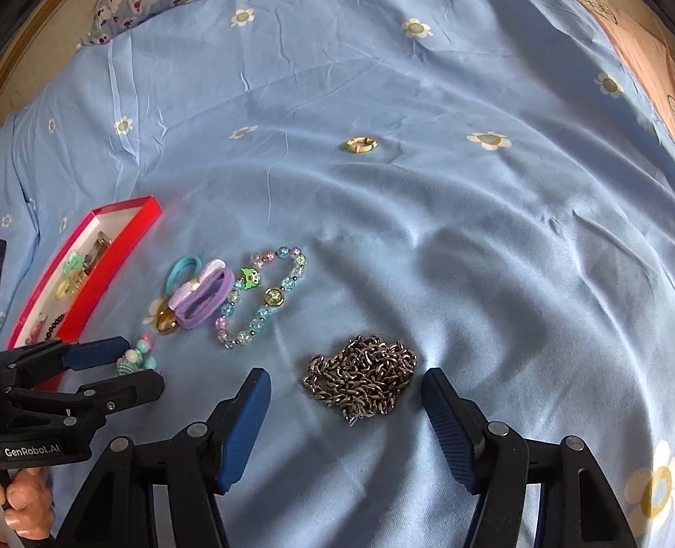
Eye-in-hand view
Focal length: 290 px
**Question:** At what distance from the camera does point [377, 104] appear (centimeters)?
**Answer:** Around 34 centimeters

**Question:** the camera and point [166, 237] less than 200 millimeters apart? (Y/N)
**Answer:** N

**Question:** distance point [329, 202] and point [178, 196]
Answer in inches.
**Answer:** Around 9 inches

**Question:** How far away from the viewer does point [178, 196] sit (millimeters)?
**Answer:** Around 306 millimeters

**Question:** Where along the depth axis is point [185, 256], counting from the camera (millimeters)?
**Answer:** Around 222 millimeters

